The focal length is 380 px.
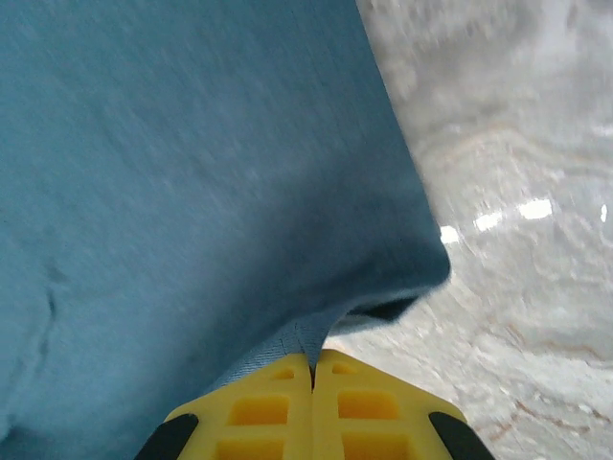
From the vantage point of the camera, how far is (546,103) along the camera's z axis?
0.114 metres

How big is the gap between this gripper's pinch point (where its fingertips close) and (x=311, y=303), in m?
0.059

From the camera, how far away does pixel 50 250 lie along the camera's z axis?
0.555 ft

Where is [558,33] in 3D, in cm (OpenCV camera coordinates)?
(7.2, -5.6, 10.6)

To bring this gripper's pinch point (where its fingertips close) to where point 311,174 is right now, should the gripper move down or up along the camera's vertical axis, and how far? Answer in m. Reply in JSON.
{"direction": "up", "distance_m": 0.055}

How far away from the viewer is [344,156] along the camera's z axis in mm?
129

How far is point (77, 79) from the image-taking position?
134 millimetres

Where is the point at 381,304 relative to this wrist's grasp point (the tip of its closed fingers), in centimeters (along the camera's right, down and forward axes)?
(2.7, -0.7, 5.1)

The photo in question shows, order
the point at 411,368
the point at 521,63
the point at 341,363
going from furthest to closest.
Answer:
the point at 411,368, the point at 521,63, the point at 341,363

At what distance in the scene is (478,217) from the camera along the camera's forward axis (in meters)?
0.134

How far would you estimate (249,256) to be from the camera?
154 millimetres

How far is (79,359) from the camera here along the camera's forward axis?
199mm

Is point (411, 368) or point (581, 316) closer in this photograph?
point (581, 316)

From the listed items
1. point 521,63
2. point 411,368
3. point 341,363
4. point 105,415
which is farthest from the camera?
point 105,415

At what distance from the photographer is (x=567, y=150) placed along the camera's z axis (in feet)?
0.390

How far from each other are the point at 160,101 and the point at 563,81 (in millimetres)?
131

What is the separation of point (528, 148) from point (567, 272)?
0.170 ft

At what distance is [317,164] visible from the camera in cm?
13.2

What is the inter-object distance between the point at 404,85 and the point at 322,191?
0.145 feet

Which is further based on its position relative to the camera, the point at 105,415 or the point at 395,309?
the point at 105,415

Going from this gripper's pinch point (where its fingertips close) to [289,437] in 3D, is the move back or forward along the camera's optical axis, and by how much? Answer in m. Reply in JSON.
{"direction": "back", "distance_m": 0.036}

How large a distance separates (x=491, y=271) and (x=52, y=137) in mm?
179

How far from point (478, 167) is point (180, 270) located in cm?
12.6

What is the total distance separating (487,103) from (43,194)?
0.575 ft

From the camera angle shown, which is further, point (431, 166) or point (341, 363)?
point (431, 166)

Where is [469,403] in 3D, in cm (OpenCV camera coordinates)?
(7.6, 8.1, 17.4)

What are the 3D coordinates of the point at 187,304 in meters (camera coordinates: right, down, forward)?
(-0.055, 0.034, 0.171)
